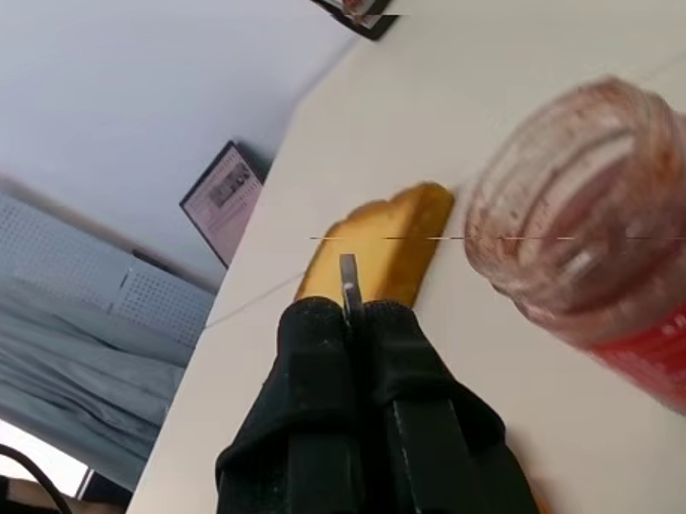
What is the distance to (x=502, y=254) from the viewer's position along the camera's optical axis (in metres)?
0.138

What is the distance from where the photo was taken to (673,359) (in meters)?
0.136

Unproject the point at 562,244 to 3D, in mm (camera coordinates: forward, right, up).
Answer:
(130, 46, 3)

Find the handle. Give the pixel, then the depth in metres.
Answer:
(345,280), 0.104 metres

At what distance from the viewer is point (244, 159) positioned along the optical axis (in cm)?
100.7

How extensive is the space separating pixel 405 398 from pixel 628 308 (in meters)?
0.083

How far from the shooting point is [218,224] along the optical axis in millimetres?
1175

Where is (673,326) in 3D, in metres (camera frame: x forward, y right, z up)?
(0.129, 0.068, -0.015)

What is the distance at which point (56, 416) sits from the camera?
127.6 centimetres

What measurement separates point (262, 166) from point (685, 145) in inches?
37.93

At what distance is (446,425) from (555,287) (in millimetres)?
78

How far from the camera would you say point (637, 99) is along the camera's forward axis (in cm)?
12.4

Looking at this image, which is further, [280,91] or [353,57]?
[280,91]

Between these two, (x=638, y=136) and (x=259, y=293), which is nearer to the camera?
(x=638, y=136)

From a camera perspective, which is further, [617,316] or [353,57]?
[353,57]

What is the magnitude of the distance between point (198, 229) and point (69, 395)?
0.494 meters

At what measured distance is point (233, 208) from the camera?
1111 millimetres

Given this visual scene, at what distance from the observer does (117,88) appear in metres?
0.971
